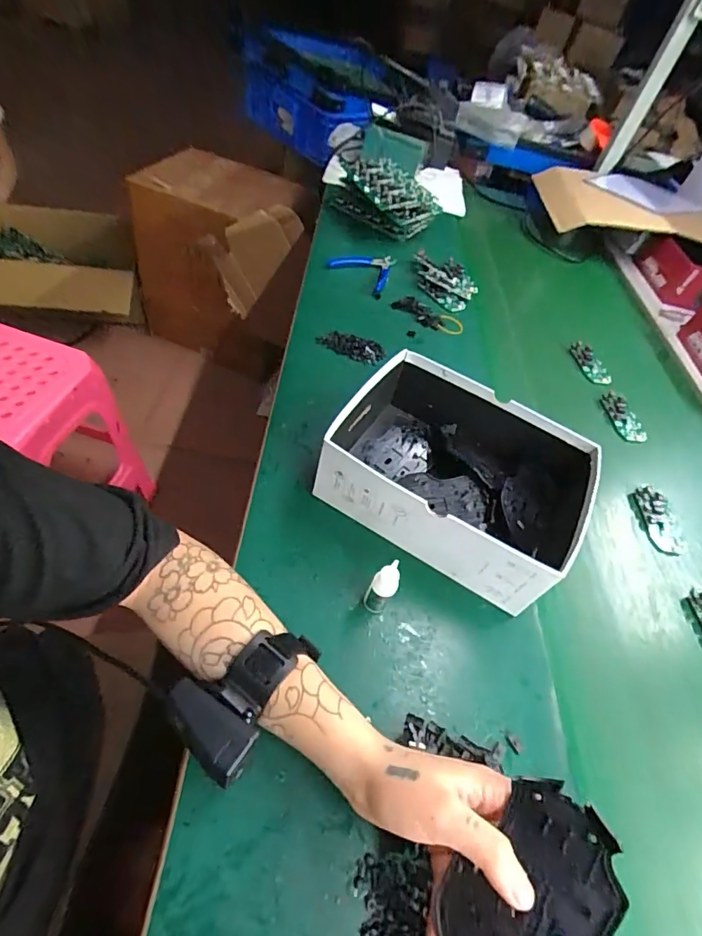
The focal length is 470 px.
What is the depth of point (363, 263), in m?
0.806
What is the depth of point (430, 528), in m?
0.447
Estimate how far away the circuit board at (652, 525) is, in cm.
57.7
